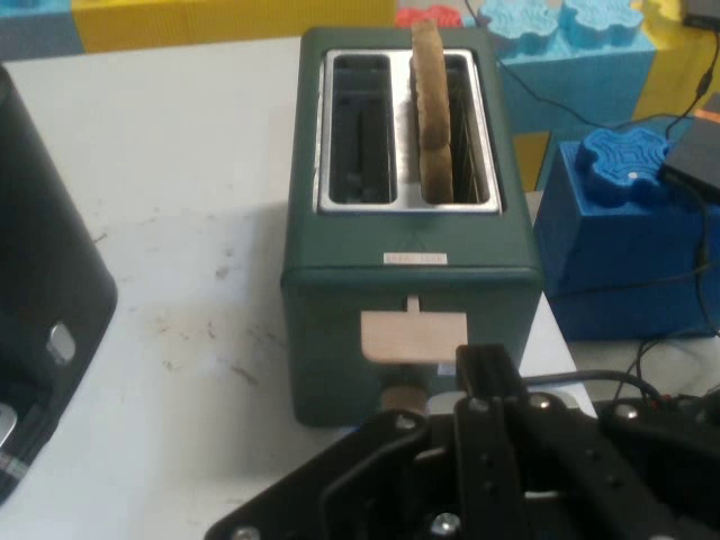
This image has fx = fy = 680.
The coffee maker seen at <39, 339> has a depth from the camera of 41.0 cm.
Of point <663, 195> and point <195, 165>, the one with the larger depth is point <663, 195>.
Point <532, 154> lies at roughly 127.8 cm from the camera.
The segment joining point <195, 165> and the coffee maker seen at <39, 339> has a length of 23.3 cm.
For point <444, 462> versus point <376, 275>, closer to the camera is point <444, 462>.
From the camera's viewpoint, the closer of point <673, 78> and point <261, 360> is point <261, 360>.
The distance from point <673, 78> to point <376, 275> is 109.7 cm.
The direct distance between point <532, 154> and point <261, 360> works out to 94.0 cm.
